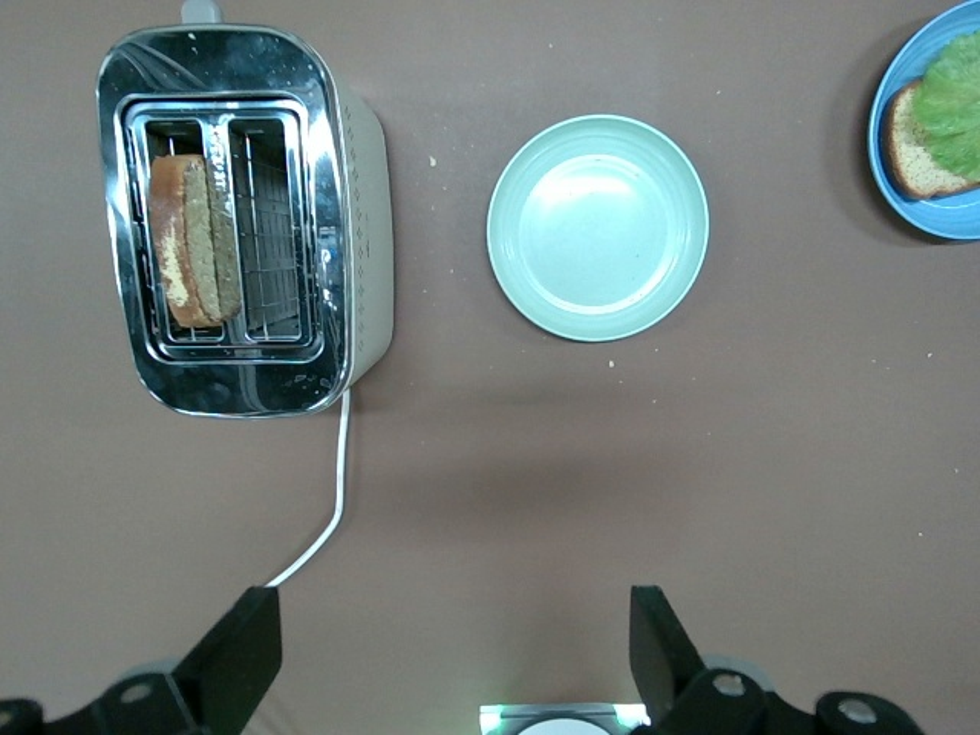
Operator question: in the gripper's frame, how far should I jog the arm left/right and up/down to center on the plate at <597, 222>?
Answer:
right 10.4 centimeters, up 16.7 centimeters
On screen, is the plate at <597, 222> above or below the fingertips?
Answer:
above
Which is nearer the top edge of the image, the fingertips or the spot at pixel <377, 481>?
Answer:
the spot at pixel <377, 481>
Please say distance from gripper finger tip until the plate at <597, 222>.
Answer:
roughly 44.3 centimeters
